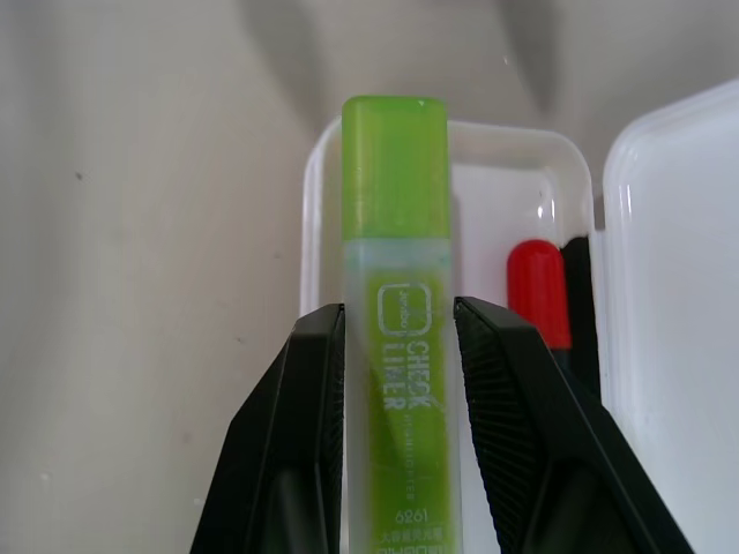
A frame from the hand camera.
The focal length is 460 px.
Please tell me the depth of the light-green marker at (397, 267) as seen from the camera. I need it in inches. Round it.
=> 4
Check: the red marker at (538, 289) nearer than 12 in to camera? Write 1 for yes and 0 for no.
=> 1
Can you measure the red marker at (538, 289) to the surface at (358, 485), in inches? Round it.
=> 3
